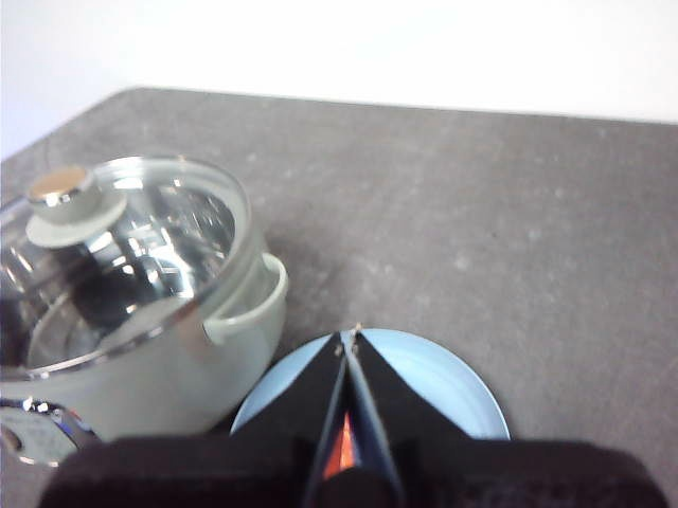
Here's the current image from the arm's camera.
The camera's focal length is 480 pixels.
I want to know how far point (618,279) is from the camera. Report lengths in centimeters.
approximately 44.7 cm

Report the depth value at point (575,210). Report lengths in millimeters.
approximately 528 mm

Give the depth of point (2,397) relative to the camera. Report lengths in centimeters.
approximately 28.0 cm

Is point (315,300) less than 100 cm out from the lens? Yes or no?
yes

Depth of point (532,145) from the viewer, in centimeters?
approximately 63.4 cm

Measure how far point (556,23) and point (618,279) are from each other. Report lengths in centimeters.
approximately 36.2 cm

